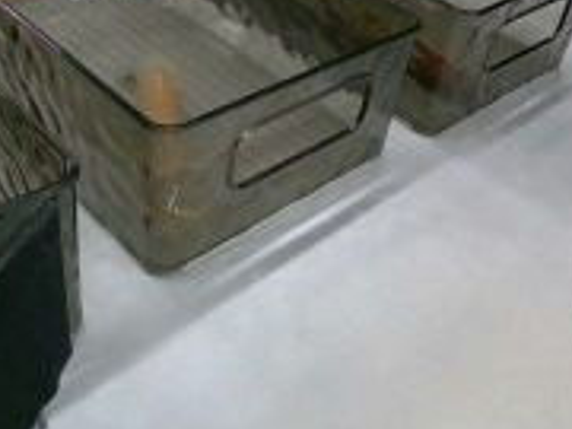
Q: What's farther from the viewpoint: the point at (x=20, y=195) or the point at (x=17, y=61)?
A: the point at (x=17, y=61)
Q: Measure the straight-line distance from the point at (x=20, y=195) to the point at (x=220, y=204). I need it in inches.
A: ~3.0 in
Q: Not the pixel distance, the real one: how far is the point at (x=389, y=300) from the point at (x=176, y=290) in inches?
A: ~3.5 in
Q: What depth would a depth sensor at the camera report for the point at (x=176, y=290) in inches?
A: ~11.0 in
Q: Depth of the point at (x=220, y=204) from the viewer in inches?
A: ~11.1 in
